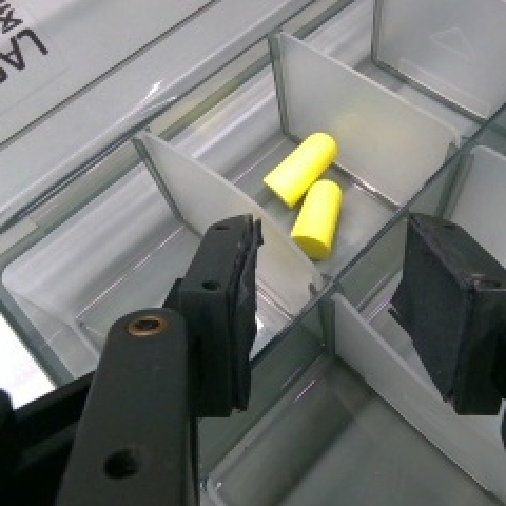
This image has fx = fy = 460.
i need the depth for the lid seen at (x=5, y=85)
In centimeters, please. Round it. 19
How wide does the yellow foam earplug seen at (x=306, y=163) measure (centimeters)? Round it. 1
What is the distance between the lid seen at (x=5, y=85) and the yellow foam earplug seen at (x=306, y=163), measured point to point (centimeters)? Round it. 14
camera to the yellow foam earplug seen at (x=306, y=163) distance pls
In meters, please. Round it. 0.14
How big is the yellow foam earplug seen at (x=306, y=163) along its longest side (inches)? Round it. 1
